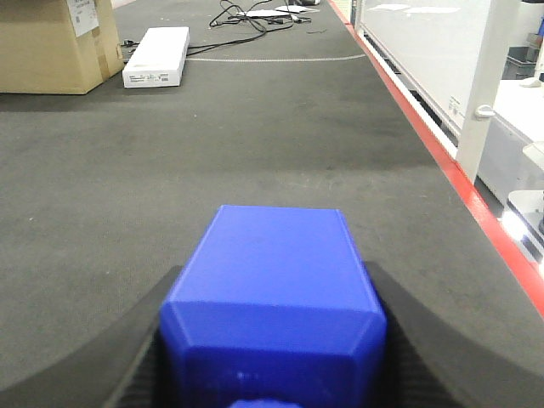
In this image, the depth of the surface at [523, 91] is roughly 1.997 meters.
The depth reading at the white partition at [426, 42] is 0.936 meters.
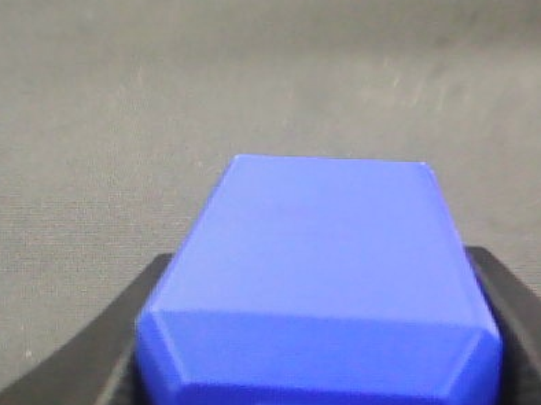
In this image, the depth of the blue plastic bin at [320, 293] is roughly 0.096 meters.
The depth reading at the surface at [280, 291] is 0.096 meters.
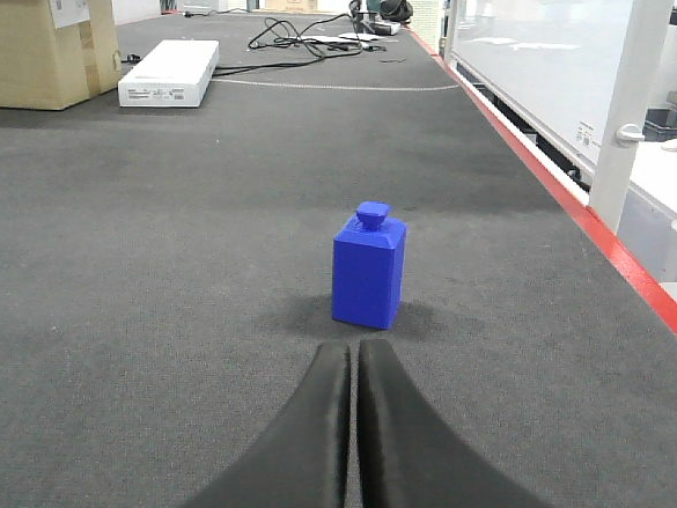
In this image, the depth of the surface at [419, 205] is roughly 0.666 meters.
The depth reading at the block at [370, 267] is 0.409 meters.
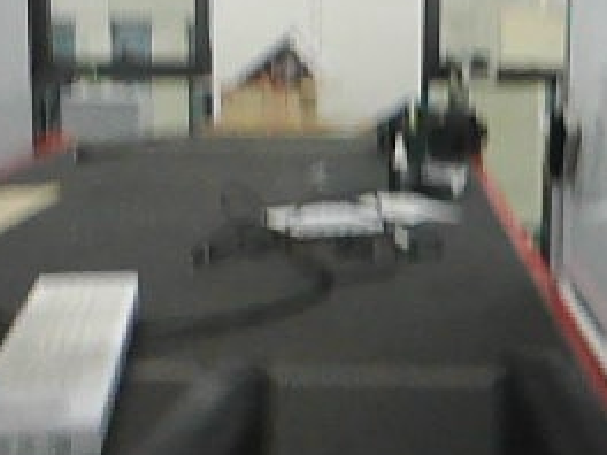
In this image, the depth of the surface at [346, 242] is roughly 2.149 meters.
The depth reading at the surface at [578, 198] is 1.708 meters.
